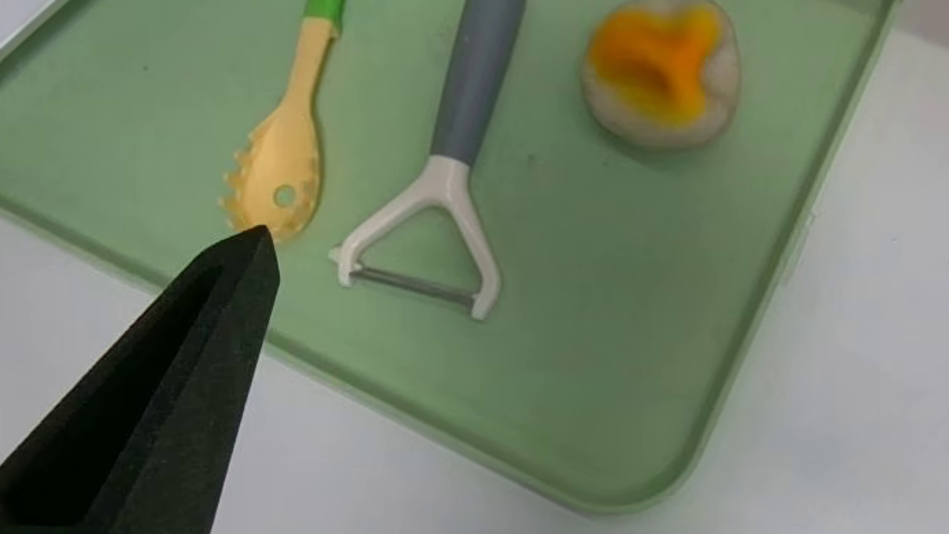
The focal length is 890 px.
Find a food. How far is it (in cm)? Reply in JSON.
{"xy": [660, 58], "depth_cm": 31.6}
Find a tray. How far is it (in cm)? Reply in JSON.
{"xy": [568, 391], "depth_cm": 33.8}
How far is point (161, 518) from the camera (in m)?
0.081
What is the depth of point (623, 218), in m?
0.350
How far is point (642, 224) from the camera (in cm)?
34.8
